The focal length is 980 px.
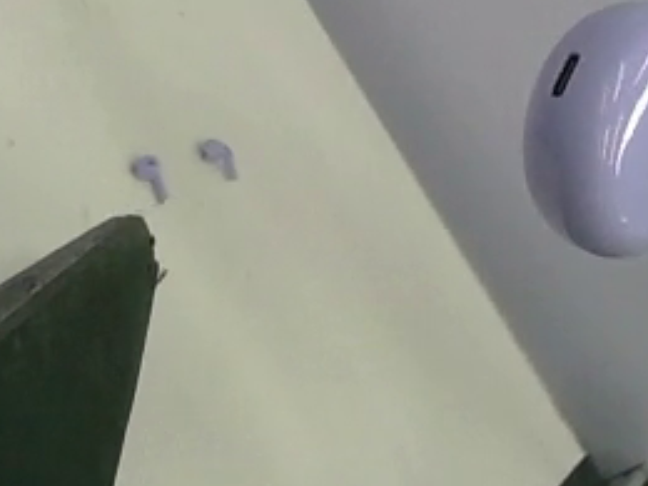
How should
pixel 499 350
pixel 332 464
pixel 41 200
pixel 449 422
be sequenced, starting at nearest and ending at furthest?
pixel 41 200 < pixel 332 464 < pixel 449 422 < pixel 499 350

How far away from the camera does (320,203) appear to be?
0.749 meters

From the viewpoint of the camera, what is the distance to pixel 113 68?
0.660 meters

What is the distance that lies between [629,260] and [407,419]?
0.283m

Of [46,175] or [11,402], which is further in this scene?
[46,175]

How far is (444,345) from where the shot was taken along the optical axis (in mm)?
771

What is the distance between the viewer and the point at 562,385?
2.986 ft

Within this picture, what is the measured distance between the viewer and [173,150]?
662 mm

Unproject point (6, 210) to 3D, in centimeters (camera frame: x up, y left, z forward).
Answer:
(1.9, 16.9, 54.1)

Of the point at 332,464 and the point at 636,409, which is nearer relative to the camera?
the point at 332,464

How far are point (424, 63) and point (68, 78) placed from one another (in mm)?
400

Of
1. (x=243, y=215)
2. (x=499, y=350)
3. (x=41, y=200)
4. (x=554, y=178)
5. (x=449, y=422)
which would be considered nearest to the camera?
(x=554, y=178)

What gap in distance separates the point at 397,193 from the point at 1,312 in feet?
2.413

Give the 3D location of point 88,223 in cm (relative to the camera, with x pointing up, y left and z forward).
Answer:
(1.3, 13.5, 57.9)

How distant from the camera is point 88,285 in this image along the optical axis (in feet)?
0.406

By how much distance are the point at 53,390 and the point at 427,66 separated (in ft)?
2.755

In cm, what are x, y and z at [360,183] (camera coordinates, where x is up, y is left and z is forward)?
(5.0, -3.0, 80.3)

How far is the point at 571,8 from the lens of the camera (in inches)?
32.73

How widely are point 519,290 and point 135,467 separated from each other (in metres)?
0.486

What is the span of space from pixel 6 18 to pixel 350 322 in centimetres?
30.5

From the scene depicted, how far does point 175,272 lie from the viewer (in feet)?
1.992

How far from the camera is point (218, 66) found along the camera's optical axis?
74.7 cm
